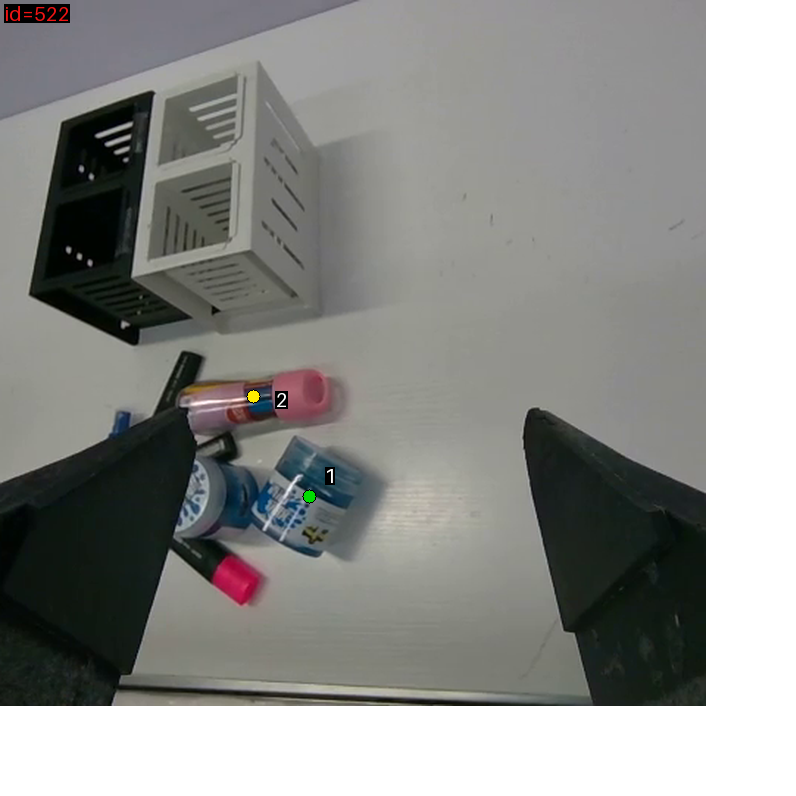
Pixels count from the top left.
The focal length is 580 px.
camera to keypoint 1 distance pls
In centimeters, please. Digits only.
41.6
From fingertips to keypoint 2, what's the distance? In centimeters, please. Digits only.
34.9
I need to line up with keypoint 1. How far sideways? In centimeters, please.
left 4.5
